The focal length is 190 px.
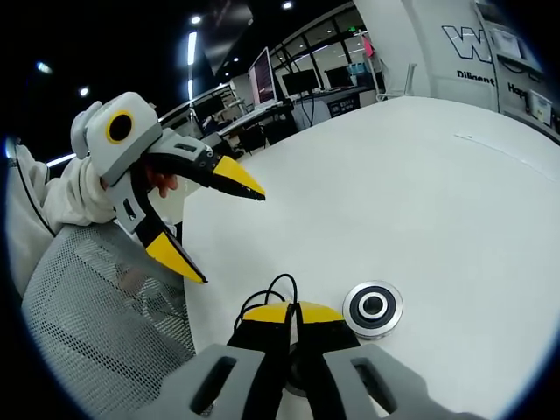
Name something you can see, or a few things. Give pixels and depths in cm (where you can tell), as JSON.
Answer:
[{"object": "mesh chair", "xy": [97, 315]}, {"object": "rings", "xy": [357, 300]}, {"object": "wheel", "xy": [373, 308], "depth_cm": 10.1}]

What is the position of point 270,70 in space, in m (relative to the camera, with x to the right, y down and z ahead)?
(-0.066, -0.538, 0.533)

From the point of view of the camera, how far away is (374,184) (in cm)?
23.0

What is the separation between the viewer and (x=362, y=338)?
0.102 meters

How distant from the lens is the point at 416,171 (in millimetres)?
217

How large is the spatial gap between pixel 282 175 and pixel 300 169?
37 millimetres

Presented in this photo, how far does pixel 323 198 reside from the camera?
0.807 ft

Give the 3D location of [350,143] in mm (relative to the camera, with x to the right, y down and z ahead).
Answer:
(134, -157, 366)

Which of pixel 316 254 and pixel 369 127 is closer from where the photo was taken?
pixel 316 254

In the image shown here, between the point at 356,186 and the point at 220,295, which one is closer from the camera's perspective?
the point at 220,295

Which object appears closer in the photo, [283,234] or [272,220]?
[283,234]

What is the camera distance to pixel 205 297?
17.8cm

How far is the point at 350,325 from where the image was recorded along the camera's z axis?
0.100m

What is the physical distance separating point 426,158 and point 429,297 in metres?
0.234

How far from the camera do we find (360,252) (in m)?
0.160

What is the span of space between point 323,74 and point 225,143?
8.695 feet

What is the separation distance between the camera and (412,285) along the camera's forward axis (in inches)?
4.53

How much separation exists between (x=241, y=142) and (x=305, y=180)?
12.077ft
